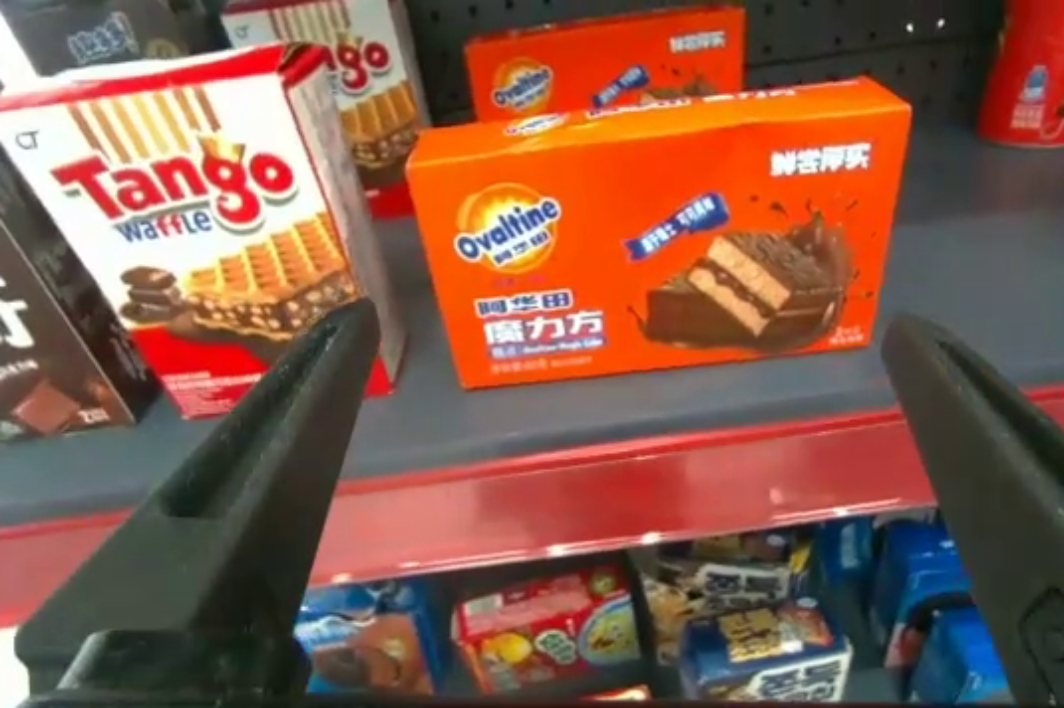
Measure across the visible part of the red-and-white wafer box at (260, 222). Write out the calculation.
Actual size ~ 10.1 cm
Edge pixels: (88, 268), (360, 197)
Apparent size = sqrt((360 - 88)**2 + (268 - 197)**2) = 281 px
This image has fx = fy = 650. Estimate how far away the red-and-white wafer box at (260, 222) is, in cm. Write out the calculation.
Depth = focal length * actual size / apparent size = 650 * 10.1 / 281 = 23.4 cm
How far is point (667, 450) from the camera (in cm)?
24.6
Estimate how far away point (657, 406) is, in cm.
26.1
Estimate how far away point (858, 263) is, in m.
0.25
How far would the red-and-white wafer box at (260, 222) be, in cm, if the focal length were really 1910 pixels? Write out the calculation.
Depth = focal length * actual size / apparent size = 1910 * 10.1 / 281 = 68.7 cm
